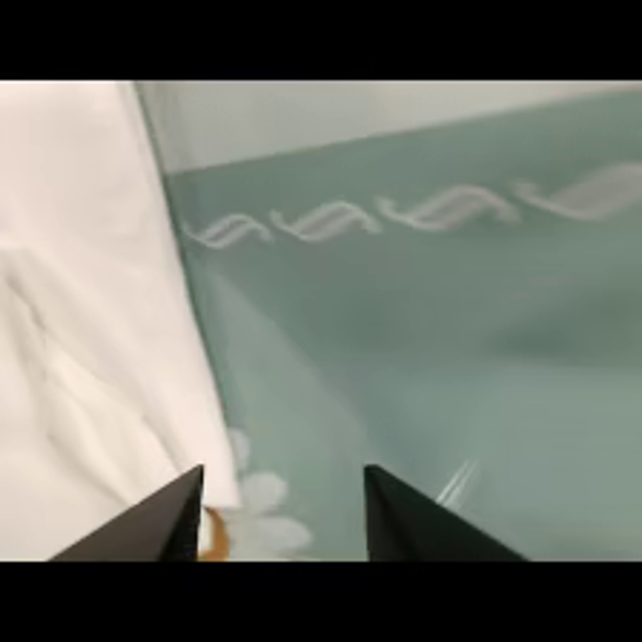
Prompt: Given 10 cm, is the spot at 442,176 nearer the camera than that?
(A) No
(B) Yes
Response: (A)

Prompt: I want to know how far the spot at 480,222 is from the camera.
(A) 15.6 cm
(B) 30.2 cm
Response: (A)

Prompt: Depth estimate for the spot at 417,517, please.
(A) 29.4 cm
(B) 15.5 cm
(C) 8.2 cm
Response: (B)

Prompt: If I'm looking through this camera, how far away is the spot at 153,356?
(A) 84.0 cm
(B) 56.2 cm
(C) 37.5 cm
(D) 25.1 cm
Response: (D)

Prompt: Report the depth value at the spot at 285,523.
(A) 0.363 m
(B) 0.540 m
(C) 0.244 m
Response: (C)

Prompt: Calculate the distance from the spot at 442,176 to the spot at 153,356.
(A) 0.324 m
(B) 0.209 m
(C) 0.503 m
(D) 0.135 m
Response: (D)

